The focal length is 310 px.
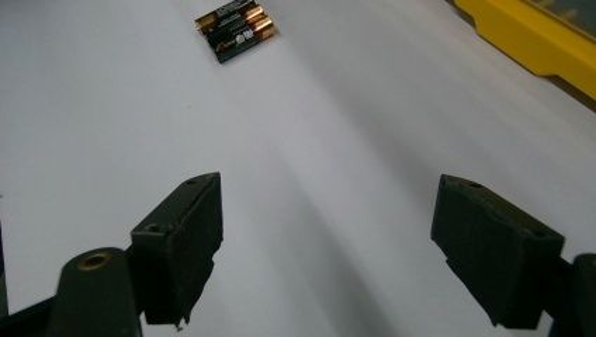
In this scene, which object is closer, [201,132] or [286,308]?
[286,308]

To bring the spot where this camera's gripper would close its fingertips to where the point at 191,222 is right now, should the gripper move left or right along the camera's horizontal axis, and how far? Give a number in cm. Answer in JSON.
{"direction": "left", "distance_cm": 3.5}

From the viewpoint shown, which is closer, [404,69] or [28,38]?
[404,69]

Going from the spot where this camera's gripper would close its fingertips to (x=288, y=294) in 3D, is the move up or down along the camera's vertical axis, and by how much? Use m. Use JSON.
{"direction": "down", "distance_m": 0.054}

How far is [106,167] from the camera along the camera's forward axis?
0.202 metres

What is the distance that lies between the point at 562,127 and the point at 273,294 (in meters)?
0.184

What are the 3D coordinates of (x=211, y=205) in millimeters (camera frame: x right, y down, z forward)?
(-25, 11, 89)

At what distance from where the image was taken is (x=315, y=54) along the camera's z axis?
0.726 feet

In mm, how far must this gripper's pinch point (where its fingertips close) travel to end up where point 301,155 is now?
75

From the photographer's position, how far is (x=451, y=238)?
91 mm

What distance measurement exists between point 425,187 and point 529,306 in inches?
4.01

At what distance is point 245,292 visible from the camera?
154mm

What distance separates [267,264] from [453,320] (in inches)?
3.57

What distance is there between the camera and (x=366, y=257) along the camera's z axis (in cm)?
15.4

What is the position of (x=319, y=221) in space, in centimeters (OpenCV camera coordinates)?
(1.2, 2.8, 16.6)

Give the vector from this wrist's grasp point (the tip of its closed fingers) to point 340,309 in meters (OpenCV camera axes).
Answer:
(0.012, 0.059, 0.033)

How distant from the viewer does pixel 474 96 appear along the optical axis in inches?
7.36

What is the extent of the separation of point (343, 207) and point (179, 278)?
0.112 m

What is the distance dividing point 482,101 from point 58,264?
27.0 centimetres

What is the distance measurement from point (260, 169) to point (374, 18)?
0.479ft

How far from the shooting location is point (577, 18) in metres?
0.168

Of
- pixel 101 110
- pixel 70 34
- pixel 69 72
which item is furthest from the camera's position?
pixel 70 34

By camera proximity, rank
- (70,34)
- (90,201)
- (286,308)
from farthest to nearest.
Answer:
(70,34) > (90,201) > (286,308)

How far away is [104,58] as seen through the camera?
25.2cm

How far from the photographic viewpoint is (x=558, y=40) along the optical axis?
6.72 inches

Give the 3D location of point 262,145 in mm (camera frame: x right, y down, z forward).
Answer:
(-22, -15, 192)

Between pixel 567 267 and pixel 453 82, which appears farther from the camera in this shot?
pixel 453 82
